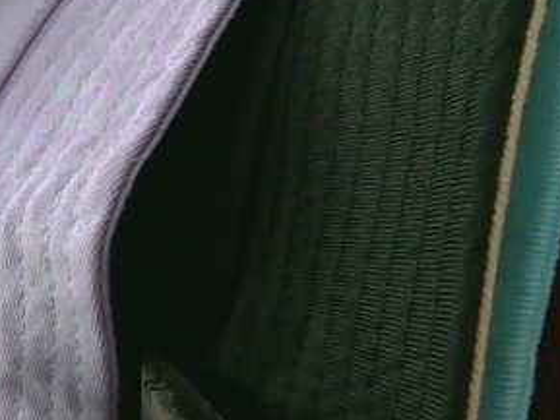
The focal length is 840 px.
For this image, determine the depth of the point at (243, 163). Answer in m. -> That's 0.144 m.
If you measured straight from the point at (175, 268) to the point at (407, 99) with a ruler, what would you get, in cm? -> Roughly 5.0 cm.
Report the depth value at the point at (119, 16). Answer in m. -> 0.164 m.
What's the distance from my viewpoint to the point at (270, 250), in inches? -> Roughly 5.3 in.
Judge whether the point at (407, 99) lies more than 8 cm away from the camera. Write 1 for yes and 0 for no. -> 1
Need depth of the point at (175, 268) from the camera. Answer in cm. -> Close to 14.8 cm.
